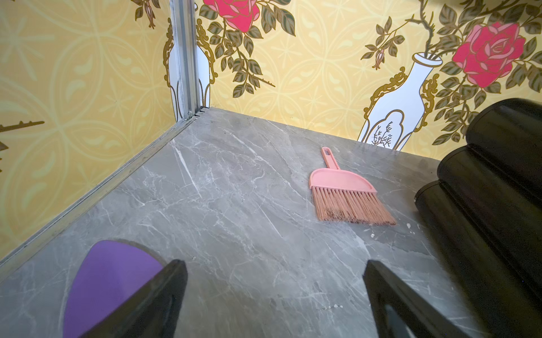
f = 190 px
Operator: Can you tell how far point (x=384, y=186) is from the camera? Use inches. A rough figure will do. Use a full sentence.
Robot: Point (x=384, y=186) appears at a camera distance of 14in.
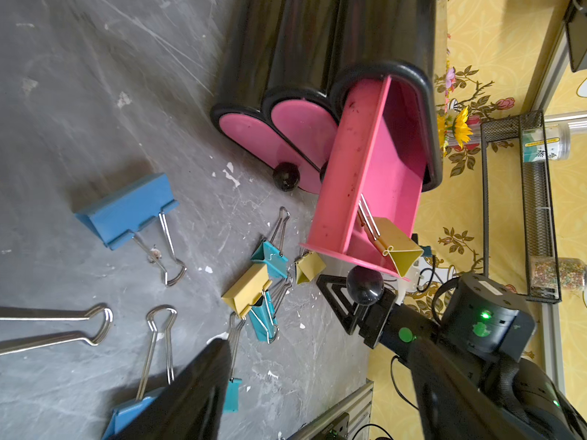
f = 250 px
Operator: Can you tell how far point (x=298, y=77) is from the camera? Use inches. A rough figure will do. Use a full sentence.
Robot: Point (x=298, y=77) appears at a camera distance of 7in.
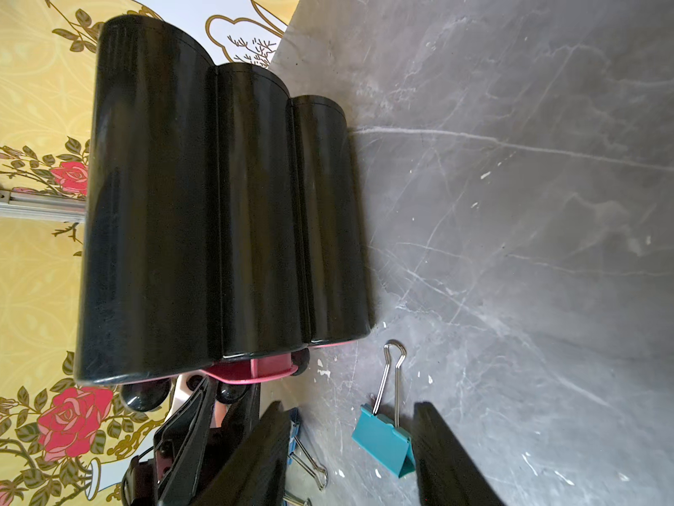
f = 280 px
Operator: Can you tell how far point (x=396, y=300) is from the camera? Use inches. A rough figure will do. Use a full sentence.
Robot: Point (x=396, y=300) appears at a camera distance of 9in.
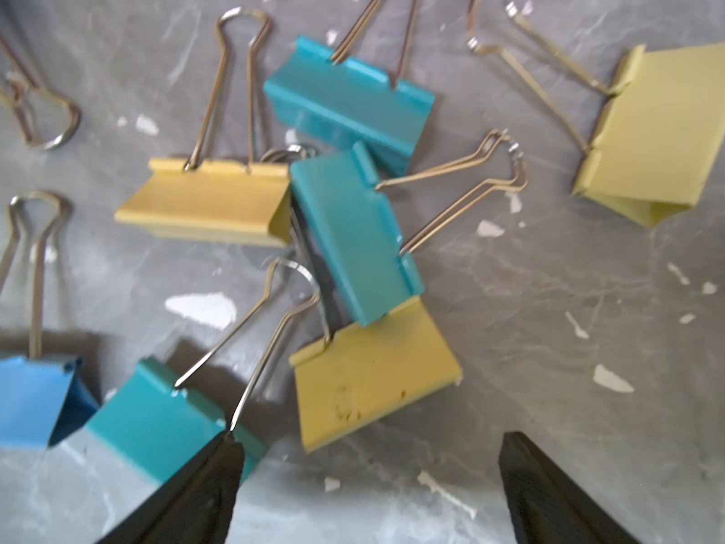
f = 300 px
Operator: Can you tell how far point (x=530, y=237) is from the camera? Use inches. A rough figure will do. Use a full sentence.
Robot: Point (x=530, y=237) appears at a camera distance of 5in.
